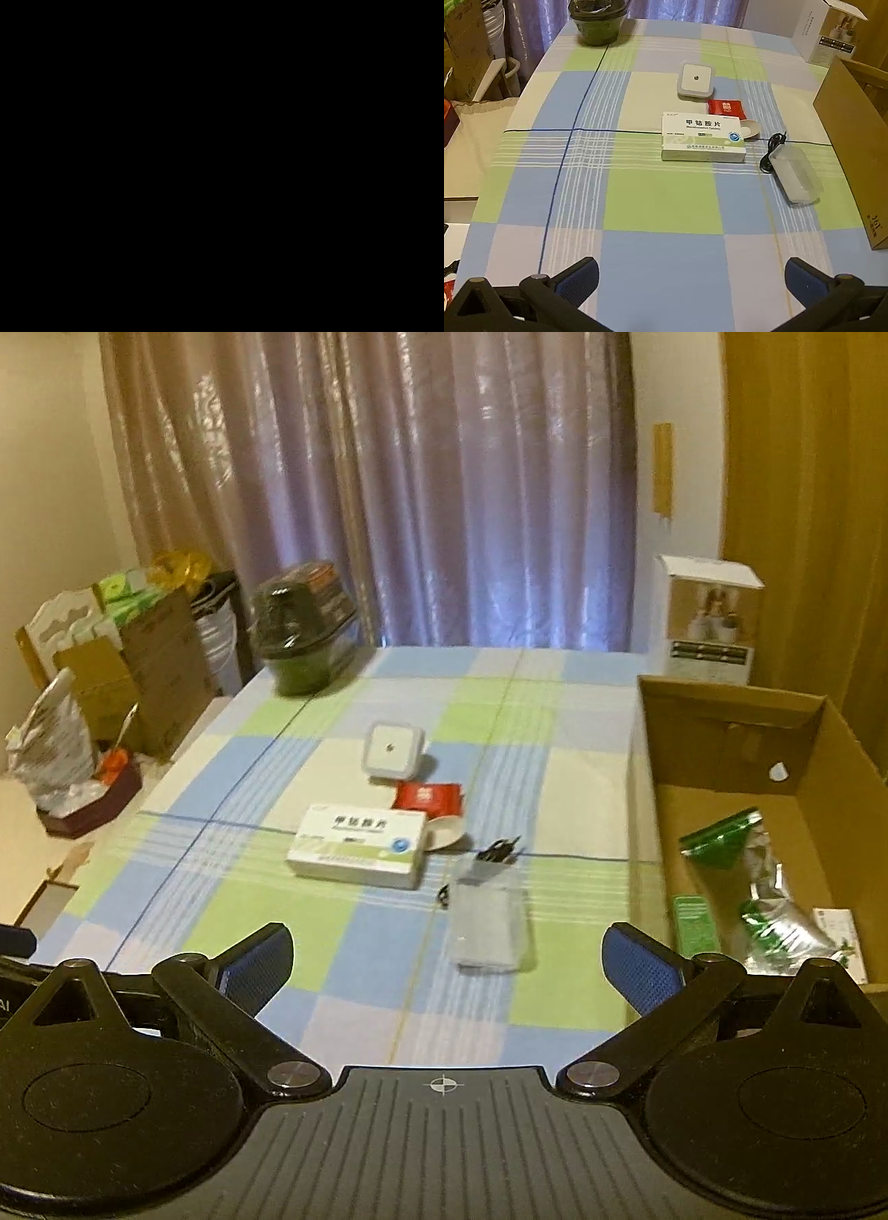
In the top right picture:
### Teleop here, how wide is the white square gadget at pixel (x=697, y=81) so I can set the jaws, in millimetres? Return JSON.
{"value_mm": 62}

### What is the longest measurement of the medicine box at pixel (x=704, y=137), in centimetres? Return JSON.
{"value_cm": 12.1}

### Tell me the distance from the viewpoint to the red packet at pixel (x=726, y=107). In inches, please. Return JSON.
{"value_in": 18.2}

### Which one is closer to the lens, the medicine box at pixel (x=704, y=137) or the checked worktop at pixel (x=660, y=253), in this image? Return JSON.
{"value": "checked worktop"}

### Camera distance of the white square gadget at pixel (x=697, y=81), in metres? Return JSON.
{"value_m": 0.473}

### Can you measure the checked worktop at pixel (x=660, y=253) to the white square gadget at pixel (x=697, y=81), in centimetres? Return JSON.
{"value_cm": 30.8}

